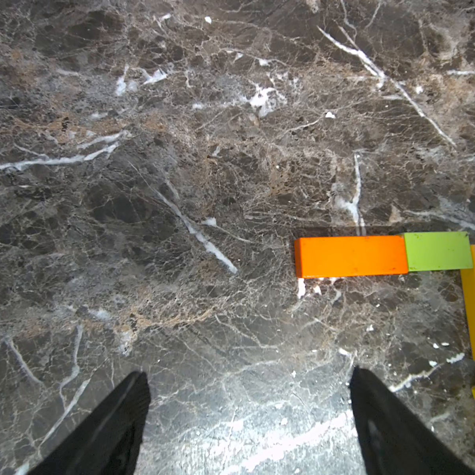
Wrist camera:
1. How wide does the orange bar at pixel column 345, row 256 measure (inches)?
1.1in.
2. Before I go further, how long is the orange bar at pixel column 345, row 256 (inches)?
3.6in.
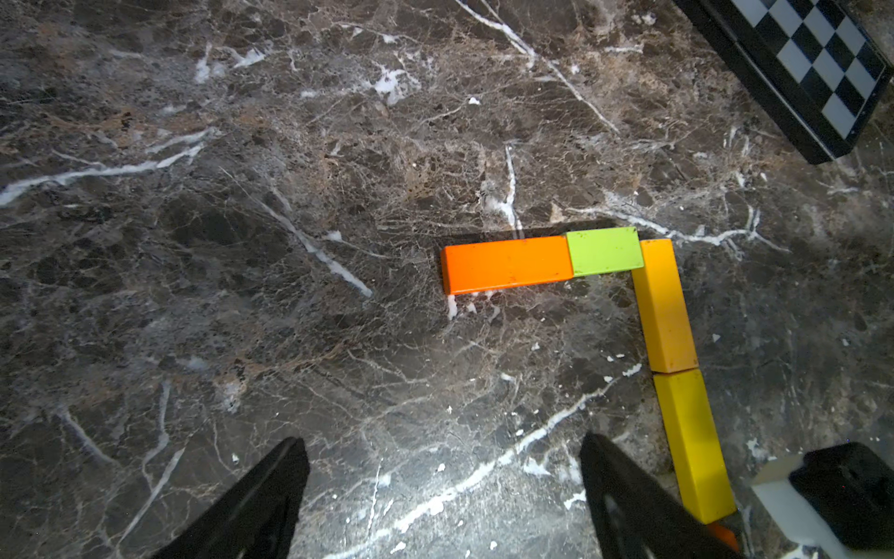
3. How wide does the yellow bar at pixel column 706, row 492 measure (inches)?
1.3in.
